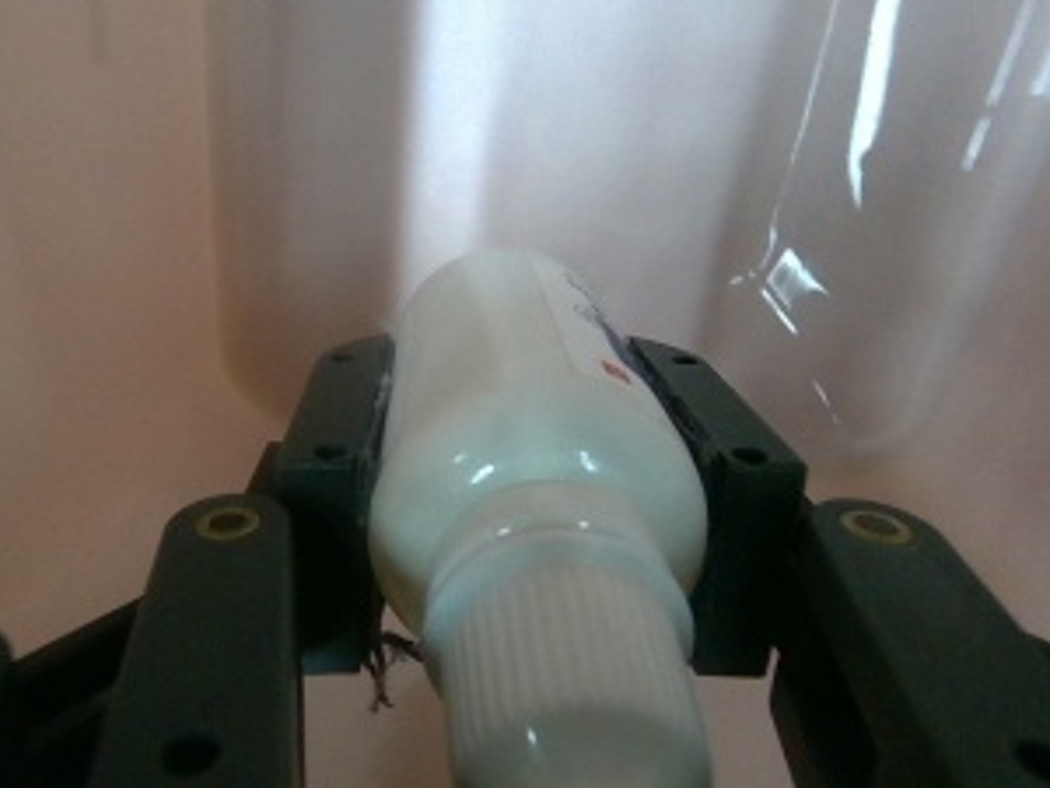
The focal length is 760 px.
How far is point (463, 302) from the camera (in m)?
0.091
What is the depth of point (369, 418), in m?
0.084
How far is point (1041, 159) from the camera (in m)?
0.127
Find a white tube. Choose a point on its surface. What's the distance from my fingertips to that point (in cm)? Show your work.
Where the fingertips would meet: at (489, 411), depth: about 11.2 cm
White tube: at (526, 474), depth: about 7.0 cm
Ahead = object depth - fingertip depth = 7.0 - 11.2 = -4.2 cm
Right of the fingertips: about 0.0 cm
Down from the fingertips: about 0.3 cm
Straight-line distance = sqrt(ahead^2 + right^2 + down^2) = sqrt((-4.2)^2 + 0.0^2 + 0.3^2) = 4.2 cm
